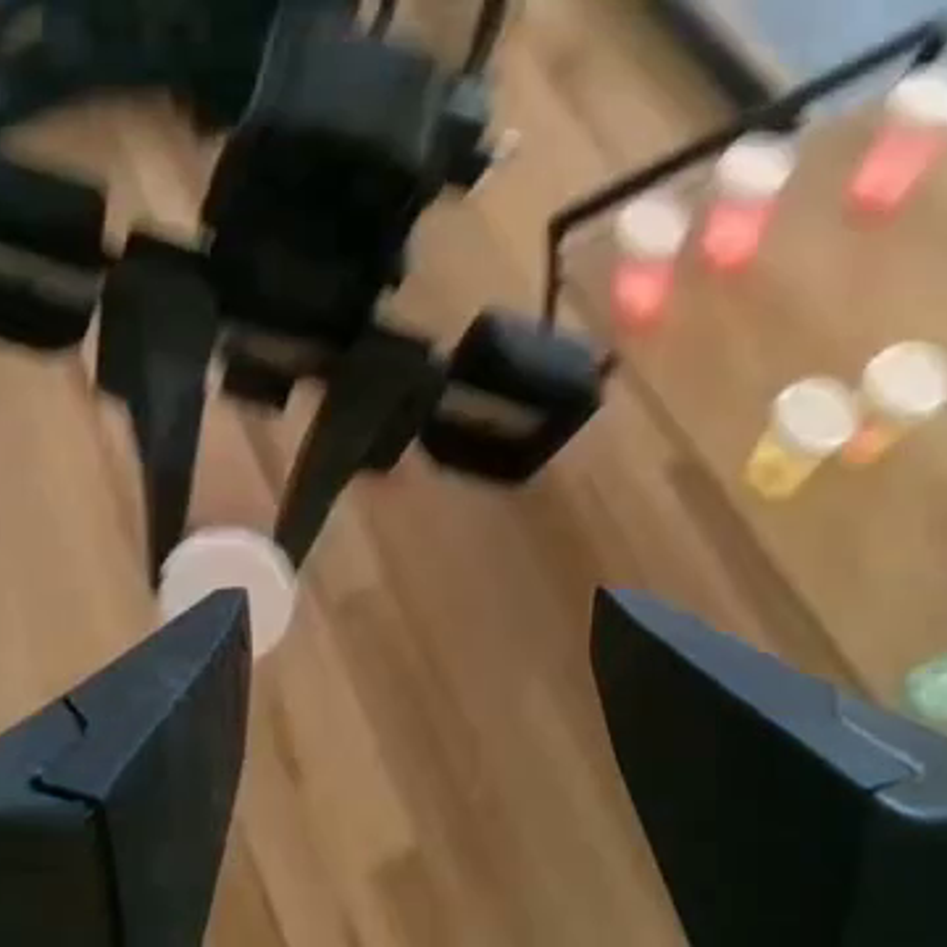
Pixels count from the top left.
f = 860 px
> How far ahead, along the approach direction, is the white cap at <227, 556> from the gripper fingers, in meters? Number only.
0.062
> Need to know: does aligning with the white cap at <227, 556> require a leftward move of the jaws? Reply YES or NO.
YES
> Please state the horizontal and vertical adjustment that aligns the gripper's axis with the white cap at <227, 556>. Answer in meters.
0.037 left, then 0.021 down
